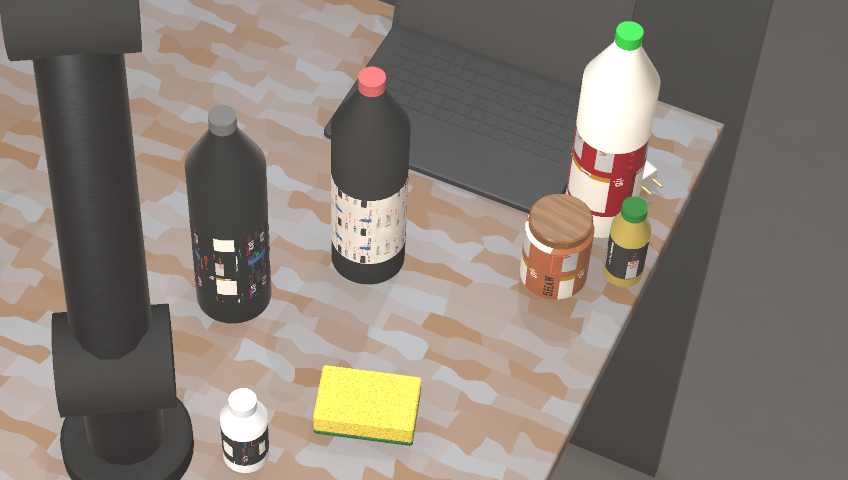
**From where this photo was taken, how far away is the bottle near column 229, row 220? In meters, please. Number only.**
2.11

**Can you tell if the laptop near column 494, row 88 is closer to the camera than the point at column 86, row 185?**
No

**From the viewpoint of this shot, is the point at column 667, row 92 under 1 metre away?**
No

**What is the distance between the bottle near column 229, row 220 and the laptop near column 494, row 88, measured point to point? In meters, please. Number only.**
0.51

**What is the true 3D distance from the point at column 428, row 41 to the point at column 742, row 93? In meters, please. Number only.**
0.41

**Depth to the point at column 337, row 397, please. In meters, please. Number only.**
2.16

